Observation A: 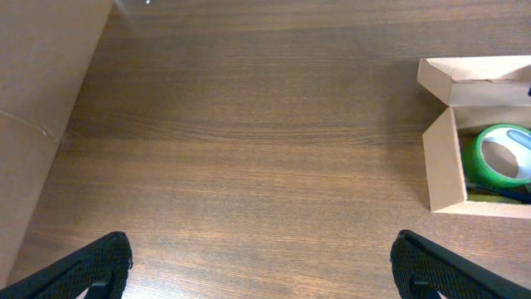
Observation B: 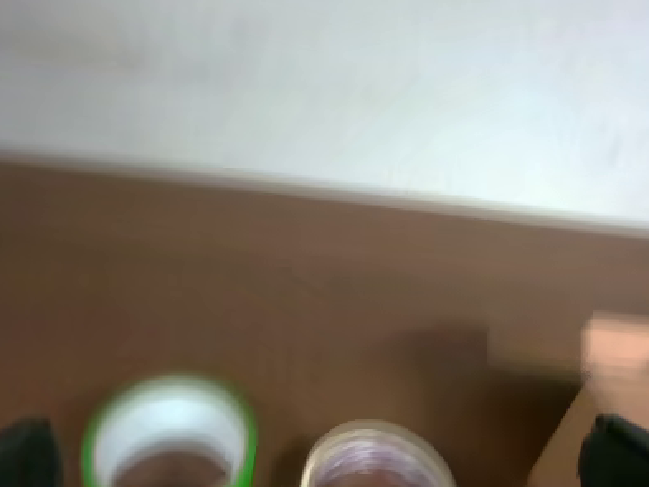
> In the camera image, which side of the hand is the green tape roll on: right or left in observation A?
right
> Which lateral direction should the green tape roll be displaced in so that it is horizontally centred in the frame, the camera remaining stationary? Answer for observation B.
right
